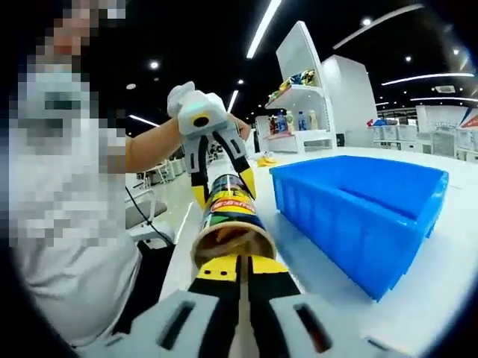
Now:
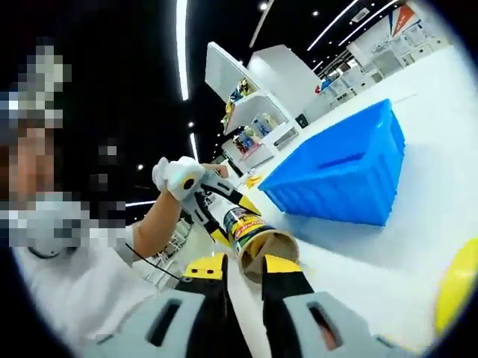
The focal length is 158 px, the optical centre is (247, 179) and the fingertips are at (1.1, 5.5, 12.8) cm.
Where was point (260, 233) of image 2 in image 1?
[241, 223]
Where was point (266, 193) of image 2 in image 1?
[273, 180]
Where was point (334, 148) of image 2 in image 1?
[366, 181]
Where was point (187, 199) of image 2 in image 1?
[191, 138]
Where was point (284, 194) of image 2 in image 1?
[292, 193]
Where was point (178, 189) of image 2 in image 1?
[187, 121]
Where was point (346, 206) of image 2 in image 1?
[352, 250]
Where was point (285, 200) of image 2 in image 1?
[290, 200]
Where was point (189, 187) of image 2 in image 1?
[199, 126]
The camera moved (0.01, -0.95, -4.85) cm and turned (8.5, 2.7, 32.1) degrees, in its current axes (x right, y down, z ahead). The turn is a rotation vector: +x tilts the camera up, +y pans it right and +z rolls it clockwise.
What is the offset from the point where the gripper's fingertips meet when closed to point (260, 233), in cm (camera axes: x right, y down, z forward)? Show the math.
Same point in image 1: (241, 223)
Lens distortion: too large to triangulate
Estimated depth ≈ 15.5 cm
Right of the camera ≈ 1.4 cm
Down from the camera ≈ 5.5 cm
Offset = (right, down, depth) - fingertips = (1.4, 5.5, 15.5) - (1.1, 5.5, 12.8) = (0.3, 0.0, 2.7) cm
Is that point where the fingertips would close? no
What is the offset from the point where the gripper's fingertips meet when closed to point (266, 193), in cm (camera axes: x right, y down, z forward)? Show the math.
Same point in image 1: (273, 180)
Lens distortion: small
Without the rotation = (273, 180) rotated by (-8.5, -2.7, -32.1) degrees = (269, 190)
Parallax in x = 269 - 266 = 3 px, too small to triangulate
Estimated depth ≈ 28.8 cm
Right of the camera = (x - centre x) · depth / focal length = (266 - 247) · 28.8 / 158 = 3.5 cm
Down from the camera = (y - centre y) · depth / focal length = (193 - 179) · 28.8 / 158 = 2.6 cm
Offset = (right, down, depth) - fingertips = (3.5, 2.6, 28.8) - (1.1, 5.5, 12.8) = (2.4, -2.9, 16.0) cm
Is that point where the fingertips would close? no
